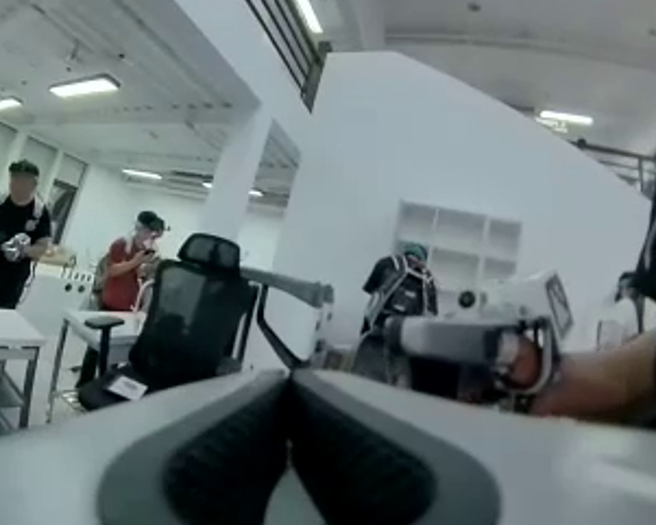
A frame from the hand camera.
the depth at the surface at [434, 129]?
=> 300.6 cm
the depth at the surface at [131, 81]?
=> 281.2 cm
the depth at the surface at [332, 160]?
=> 319.6 cm
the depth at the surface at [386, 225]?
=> 298.1 cm
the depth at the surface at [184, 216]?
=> 587.3 cm
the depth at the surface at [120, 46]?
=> 214.1 cm
